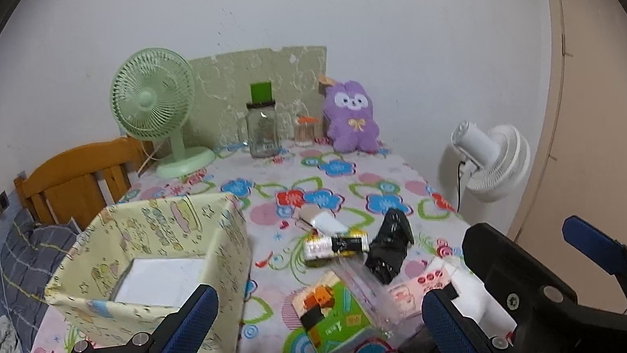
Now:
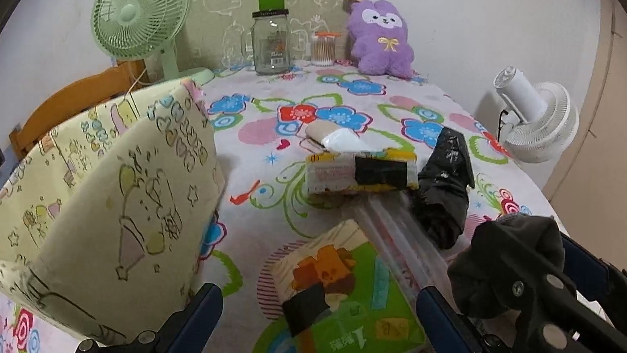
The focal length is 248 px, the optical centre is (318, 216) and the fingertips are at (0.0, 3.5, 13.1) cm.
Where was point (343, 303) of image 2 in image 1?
[330, 311]
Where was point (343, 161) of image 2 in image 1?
[324, 240]
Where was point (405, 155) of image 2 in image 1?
[360, 233]
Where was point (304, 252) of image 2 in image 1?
[308, 291]
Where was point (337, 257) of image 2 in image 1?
[325, 290]
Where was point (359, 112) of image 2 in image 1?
[334, 193]
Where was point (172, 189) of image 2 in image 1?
[233, 265]
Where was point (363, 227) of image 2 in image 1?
[338, 274]
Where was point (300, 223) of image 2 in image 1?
[302, 277]
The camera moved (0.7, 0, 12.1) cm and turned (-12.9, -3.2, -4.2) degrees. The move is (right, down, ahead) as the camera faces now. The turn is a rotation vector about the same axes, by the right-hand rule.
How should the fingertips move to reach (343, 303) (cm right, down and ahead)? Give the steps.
Same point in image 1: (330, 311)
Lens distortion: too large to triangulate
Depth ≈ 10.2 cm
Right of the camera = (x - centre x) × depth / focal length = (343 - 318) × 10.2 / 248 = 1.0 cm
Down from the camera = (y - centre y) × depth / focal length = (303 - 216) × 10.2 / 248 = 3.6 cm
Offset = (right, down, depth) - fingertips = (1.0, 3.6, 10.2) - (0.0, 3.5, 13.1) = (1.0, 0.1, -2.9) cm
Between the fingers? maybe
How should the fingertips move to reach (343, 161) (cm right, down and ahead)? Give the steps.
Same point in image 1: (324, 240)
Lens distortion: small
Corrected for the turn = (324, 240) rotated by (12.9, 3.2, 4.2) degrees = (338, 185)
Parallax in y = 185 - 161 = 24 px
Pixels from centre = 185 - 216 = -31 px
Depth = (focal length × move down - pixels from centre × move ahead) / parallax = (248 × 0 - (-31) × 12.1) / 24 = (0 - (-375.1)) / 24 = 375.1 / 24 = 15.6 cm
Right of the camera = (x - centre x) × depth / focal length = (343 - 318) × 15.6 / 248 = 1.6 cm
Down from the camera = (y - centre y) × depth / focal length = (161 - 216) × 15.6 / 248 = -3.5 cm
Offset = (right, down, depth) - fingertips = (1.6, -3.5, 15.6) - (0.0, 3.5, 13.1) = (1.6, -7.0, 2.5) cm
Between the fingers? no
